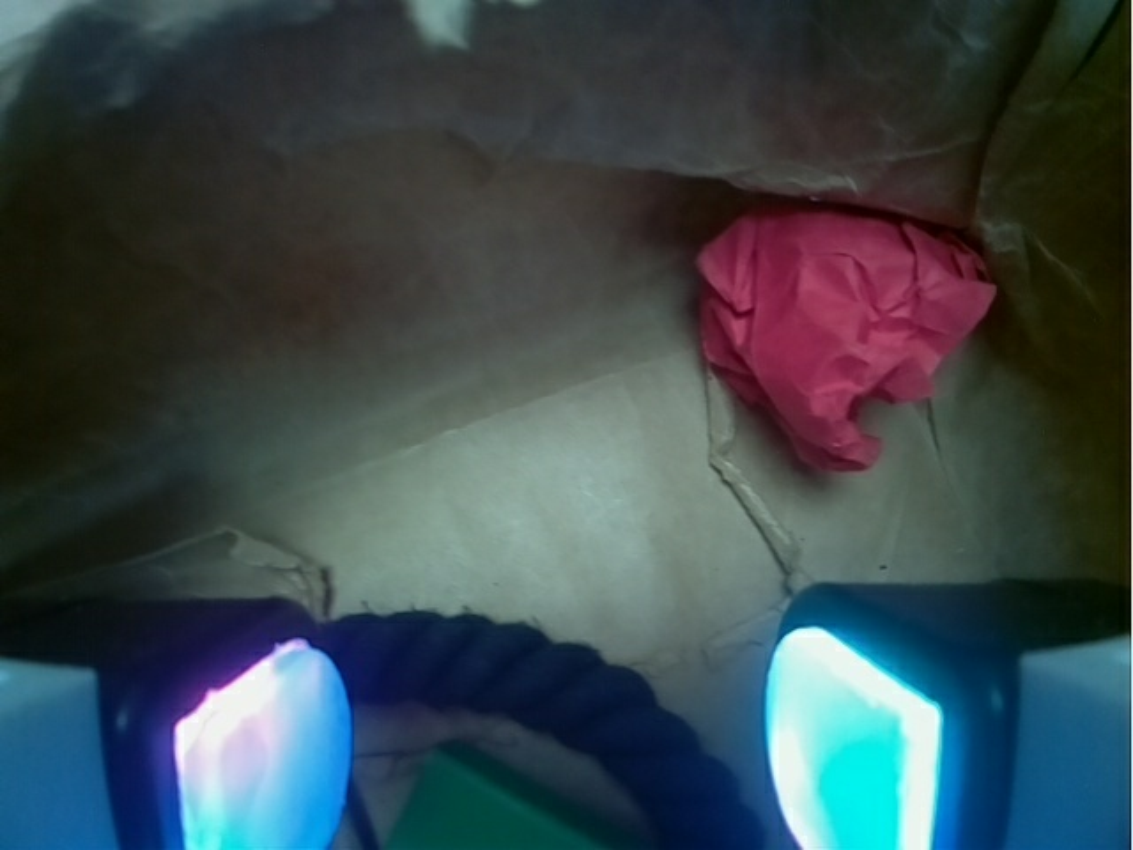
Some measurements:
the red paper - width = 4.8 centimetres
